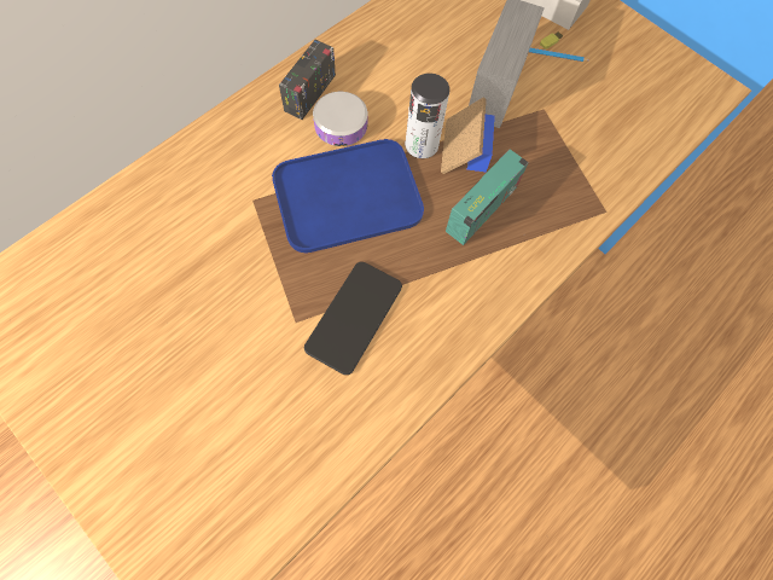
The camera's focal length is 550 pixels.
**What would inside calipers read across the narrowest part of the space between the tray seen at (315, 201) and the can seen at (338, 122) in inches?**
0.3

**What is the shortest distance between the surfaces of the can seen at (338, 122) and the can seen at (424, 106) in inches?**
2.6

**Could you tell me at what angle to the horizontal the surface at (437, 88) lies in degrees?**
0

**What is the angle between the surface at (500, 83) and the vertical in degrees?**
1

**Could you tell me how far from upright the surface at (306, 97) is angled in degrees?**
0

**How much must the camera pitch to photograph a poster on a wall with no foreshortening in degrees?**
68

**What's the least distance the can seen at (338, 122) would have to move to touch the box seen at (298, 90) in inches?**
0.7

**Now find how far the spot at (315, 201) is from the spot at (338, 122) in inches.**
5.1

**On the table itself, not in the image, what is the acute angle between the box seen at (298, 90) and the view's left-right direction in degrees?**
62

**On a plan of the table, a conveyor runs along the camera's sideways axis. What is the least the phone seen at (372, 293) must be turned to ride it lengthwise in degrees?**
61

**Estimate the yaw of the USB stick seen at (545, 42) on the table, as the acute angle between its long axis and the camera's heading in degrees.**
47

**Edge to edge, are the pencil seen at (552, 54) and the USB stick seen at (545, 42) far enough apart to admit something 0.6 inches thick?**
No.

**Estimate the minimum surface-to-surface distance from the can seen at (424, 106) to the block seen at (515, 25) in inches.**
2.7

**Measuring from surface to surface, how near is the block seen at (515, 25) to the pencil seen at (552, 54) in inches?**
0.4

